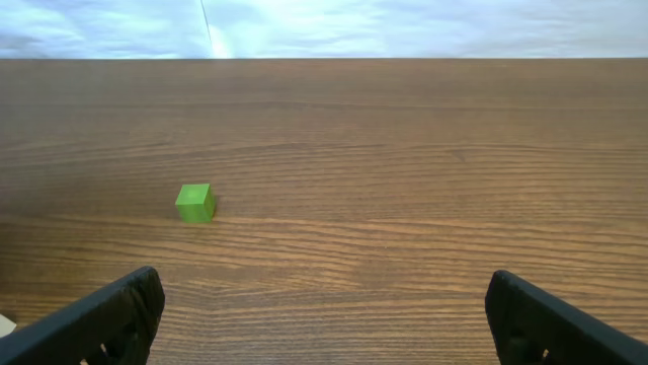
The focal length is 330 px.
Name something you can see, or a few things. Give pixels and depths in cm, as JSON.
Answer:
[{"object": "green cube", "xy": [194, 201], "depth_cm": 30.9}]

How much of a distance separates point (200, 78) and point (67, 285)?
0.38 m

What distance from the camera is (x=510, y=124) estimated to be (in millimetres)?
436

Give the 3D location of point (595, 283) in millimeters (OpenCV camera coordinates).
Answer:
(219, 78, 264)

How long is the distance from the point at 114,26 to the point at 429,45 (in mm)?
558

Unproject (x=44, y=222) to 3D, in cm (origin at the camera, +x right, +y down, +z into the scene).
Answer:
(-27.2, 3.6, 32.2)

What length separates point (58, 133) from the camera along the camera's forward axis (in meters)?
0.44

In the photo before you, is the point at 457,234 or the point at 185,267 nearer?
the point at 185,267

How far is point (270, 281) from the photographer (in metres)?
0.27

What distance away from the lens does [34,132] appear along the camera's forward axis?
1.446 ft

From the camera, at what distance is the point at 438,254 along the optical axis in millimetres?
287

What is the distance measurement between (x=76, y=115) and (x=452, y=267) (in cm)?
52.9

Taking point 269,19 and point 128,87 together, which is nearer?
point 128,87

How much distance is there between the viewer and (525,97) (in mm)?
484

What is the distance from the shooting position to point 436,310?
0.819 feet

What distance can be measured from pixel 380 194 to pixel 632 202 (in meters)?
0.25

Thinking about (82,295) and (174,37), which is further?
(174,37)

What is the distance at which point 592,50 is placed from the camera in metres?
0.58
